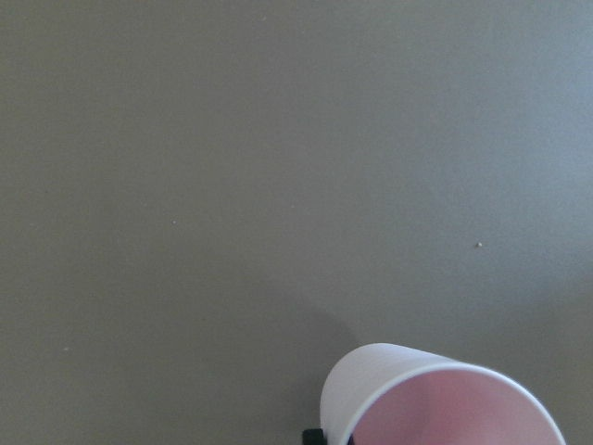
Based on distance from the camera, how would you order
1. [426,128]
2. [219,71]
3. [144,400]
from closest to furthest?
[144,400], [219,71], [426,128]

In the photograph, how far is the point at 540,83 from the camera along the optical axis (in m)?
0.28

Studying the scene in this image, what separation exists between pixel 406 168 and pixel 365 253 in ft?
0.18

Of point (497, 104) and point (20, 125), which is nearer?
point (20, 125)

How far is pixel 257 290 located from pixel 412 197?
0.10 m

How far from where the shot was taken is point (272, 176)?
22.8 centimetres

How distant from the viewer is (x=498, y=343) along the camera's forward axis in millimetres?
249

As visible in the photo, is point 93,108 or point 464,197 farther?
point 464,197

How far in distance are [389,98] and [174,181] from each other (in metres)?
0.13

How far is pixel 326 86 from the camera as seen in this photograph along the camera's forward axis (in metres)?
0.24

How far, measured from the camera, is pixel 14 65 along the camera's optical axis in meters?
0.20

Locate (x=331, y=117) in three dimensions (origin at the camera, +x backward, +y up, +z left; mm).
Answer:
(-241, 60, -19)

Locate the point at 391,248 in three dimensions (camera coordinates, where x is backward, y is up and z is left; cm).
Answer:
(-24.0, -1.3, -5.3)

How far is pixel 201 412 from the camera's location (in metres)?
0.20

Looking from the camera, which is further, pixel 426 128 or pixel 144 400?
pixel 426 128

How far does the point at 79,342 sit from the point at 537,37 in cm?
32.5

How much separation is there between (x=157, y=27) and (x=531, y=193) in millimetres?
237

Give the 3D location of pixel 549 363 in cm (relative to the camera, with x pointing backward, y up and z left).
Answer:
(-25.5, -8.2, -15.0)

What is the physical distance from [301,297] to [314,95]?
11.1cm

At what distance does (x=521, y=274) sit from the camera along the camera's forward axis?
0.846 ft

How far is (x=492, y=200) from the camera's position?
259mm

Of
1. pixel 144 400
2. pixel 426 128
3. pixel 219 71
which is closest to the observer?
pixel 144 400

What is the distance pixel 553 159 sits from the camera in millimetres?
274
